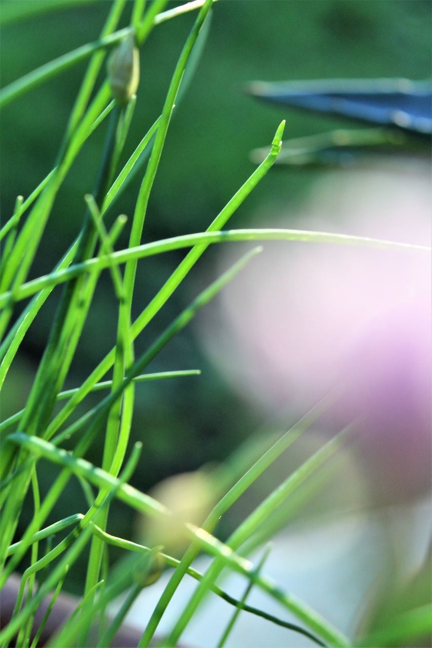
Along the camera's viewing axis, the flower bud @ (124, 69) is 22 centimetres out.
